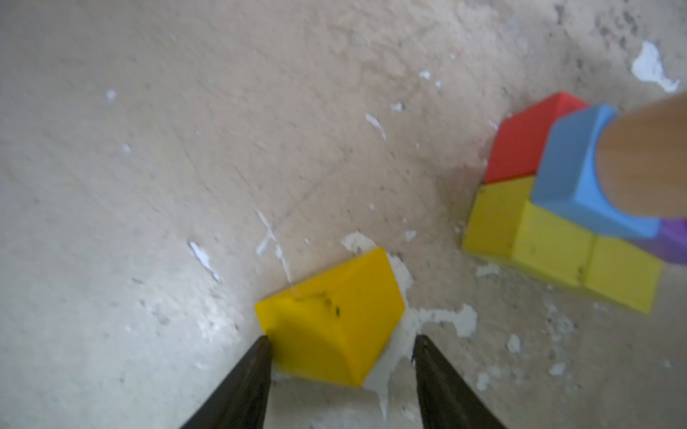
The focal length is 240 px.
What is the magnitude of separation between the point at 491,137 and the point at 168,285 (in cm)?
15.3

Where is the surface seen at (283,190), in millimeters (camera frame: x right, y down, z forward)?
(-25, -9, 101)

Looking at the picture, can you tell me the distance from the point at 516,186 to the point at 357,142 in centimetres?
6.4

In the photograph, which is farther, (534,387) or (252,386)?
(534,387)

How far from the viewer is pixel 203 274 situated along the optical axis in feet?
0.315

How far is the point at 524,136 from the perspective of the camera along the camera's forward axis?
0.318 feet

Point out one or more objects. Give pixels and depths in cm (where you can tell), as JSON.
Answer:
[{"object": "tower", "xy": [554, 227], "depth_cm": 8.4}, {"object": "yellow roof wedge", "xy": [335, 315]}]

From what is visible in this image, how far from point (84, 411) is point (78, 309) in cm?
3.5

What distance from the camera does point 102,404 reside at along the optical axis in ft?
0.296

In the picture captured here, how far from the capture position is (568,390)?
117 mm

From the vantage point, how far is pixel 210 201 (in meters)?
0.097

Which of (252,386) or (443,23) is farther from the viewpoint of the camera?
(443,23)

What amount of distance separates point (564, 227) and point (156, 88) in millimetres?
160

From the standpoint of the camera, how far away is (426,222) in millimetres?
109

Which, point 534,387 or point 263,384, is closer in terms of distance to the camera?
point 263,384

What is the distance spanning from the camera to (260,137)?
0.100 metres

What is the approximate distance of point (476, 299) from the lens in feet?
0.366

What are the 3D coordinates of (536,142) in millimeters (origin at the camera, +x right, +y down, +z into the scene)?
(72, -25, 90)
